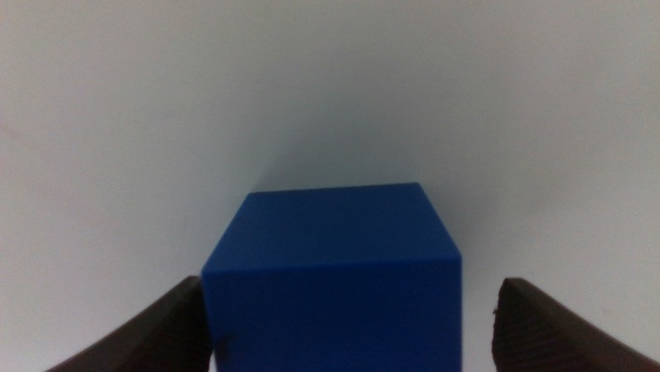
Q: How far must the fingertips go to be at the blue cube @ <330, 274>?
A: 0.031 meters.
